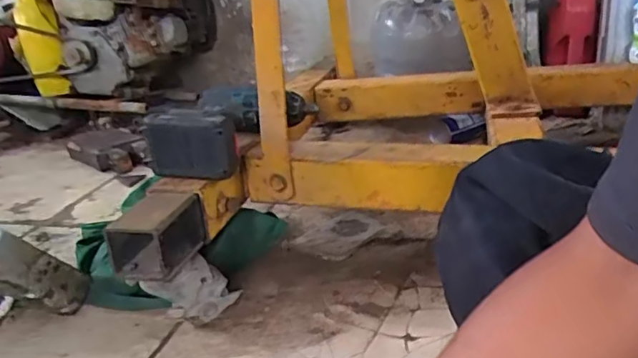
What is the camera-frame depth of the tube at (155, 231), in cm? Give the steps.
Edge pixels: (104, 236), (207, 236)
Actual size across the line of sight ≈ 11.7 cm
Size in the image = 207 - 104 = 103 px
Focal length ≈ 570 px
Depth = focal length * actual size / size in the image = 570 * 11.7 / 103 = 64.7 cm
